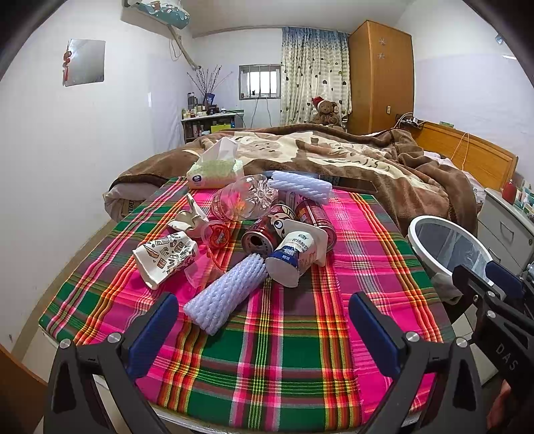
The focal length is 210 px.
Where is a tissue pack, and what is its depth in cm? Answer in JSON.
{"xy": [213, 170], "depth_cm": 47.5}
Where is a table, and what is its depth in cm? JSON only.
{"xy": [284, 367], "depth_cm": 15.6}
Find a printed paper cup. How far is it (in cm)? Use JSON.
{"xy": [166, 257], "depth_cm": 25.5}
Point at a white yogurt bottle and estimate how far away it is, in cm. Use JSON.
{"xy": [290, 260], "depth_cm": 21.1}
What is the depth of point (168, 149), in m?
1.93
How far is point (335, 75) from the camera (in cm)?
191.7
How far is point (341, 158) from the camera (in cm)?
96.7
